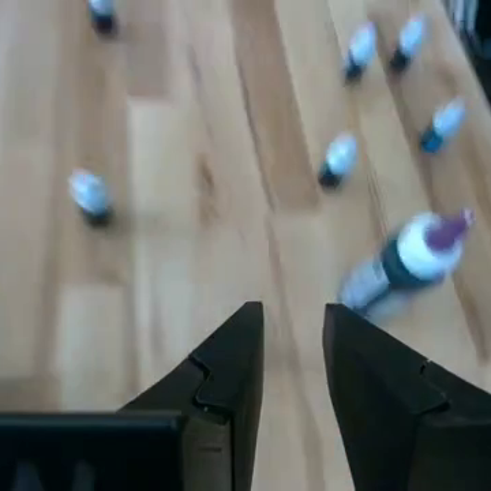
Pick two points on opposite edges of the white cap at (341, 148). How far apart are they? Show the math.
Real size: about 2.9 cm
Opposite edges: (341, 134), (341, 175)
Size in the image = 175 - 134 = 41 px
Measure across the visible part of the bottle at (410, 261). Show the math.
Real size: about 3.2 cm
Opposite edges: (390, 238), (431, 286)
Size in the image = sqrt((431 - 390)^2 + (286 - 238)^2) = 63 px
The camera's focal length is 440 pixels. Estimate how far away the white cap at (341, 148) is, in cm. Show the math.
Distance = focal length * real size / size in the image = 440 * 2.9 / 41 = 31.1 cm
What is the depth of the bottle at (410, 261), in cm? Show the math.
Distance = focal length * real size / size in the image = 440 * 3.2 / 63 = 22.3 cm
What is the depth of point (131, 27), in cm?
37.3
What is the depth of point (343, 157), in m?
0.311
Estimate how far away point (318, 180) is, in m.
0.343
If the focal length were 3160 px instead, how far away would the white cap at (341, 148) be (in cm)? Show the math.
Distance = focal length * real size / size in the image = 3160 * 2.9 / 41 = 223.5 cm
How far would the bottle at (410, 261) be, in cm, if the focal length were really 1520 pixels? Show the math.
Distance = focal length * real size / size in the image = 1520 * 3.2 / 63 = 77.2 cm
